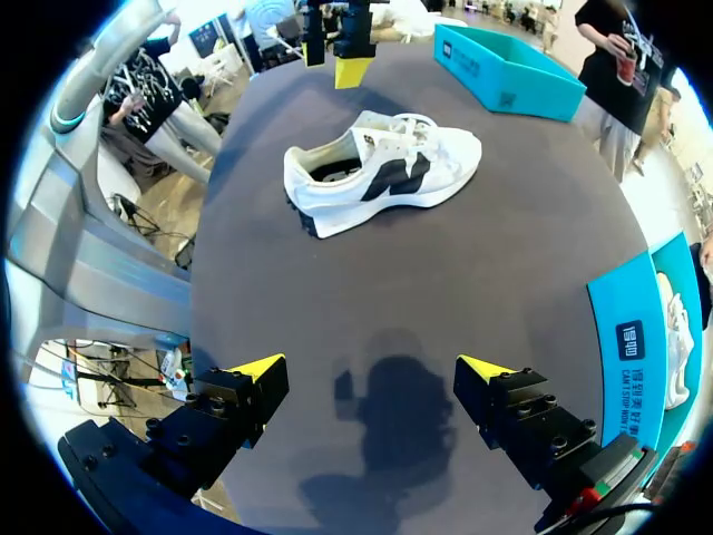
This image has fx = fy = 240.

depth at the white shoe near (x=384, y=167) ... 24.6 centimeters.
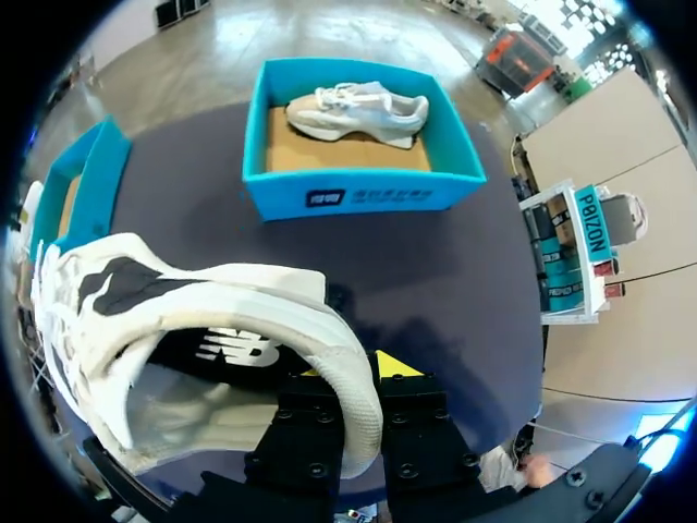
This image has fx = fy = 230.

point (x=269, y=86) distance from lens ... 33.2 centimeters.
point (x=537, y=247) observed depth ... 117.1 centimeters.
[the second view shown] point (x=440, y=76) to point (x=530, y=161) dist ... 140.0 centimeters.
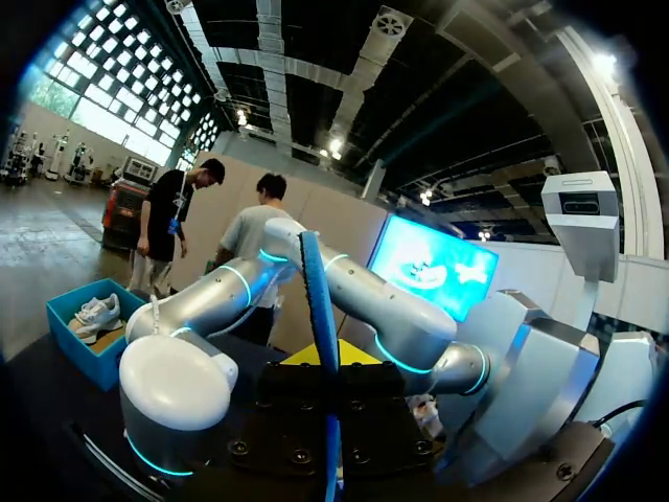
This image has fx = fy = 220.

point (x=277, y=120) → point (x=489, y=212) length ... 713.5 centimeters.
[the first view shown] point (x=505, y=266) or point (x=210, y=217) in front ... Point (x=505, y=266).
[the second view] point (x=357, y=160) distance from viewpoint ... 42.6 centimeters.
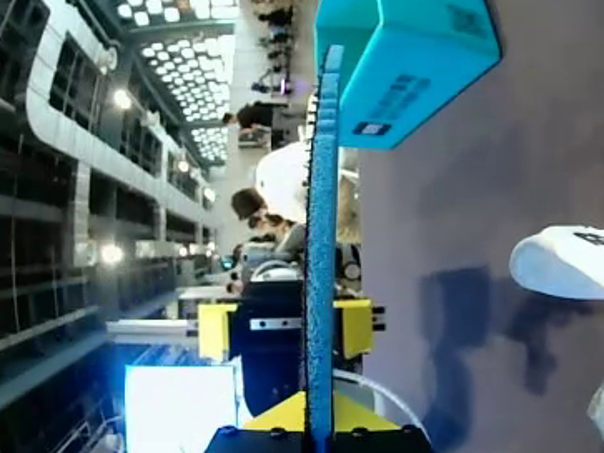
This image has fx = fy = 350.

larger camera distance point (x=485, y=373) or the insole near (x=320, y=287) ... Point (x=485, y=373).
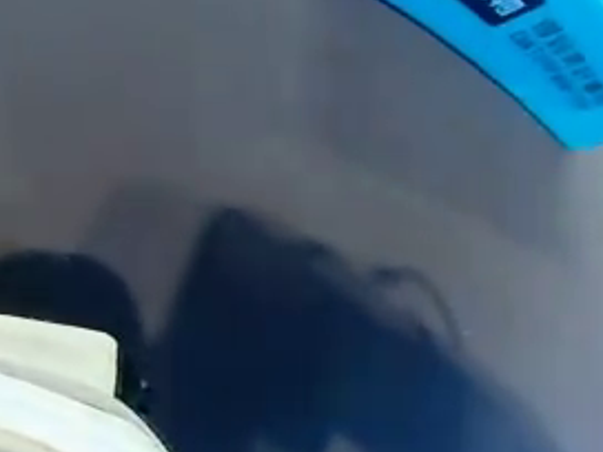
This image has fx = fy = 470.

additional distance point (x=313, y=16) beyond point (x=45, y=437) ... 21.3 centimeters.
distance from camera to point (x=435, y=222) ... 29.5 centimeters.
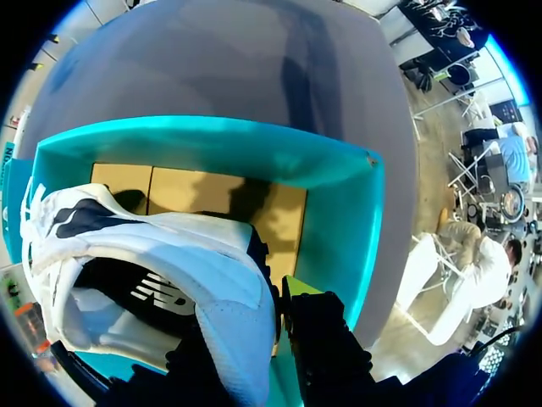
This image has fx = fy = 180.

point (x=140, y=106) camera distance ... 20.1 centimeters.
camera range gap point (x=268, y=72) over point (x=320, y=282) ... 7.3 centimeters.
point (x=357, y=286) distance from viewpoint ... 9.8 centimeters.
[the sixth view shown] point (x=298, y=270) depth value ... 22.0 centimeters.
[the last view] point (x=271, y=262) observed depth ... 22.7 centimeters.
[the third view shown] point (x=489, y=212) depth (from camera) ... 555.8 centimeters.
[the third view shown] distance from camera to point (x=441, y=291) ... 167.7 centimeters.
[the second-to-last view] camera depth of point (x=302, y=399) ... 21.4 centimeters.
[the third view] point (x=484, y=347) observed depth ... 40.5 centimeters.
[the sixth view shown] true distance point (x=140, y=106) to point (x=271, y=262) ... 32.2 centimeters.
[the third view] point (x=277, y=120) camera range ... 566.4 centimeters.
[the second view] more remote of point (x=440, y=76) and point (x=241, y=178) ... Point (x=440, y=76).
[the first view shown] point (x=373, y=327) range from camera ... 27.5 centimeters.
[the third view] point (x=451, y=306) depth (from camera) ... 162.6 centimeters.
